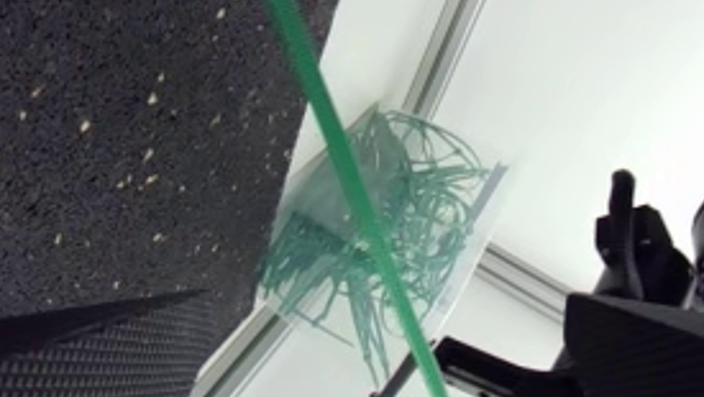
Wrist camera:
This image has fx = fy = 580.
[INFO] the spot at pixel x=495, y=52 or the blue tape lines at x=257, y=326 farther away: No blue tape lines visible
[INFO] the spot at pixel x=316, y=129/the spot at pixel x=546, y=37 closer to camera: spot at pixel x=316, y=129
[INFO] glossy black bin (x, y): No glossy black bin in view
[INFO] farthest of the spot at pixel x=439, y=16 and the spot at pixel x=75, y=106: spot at pixel x=439, y=16
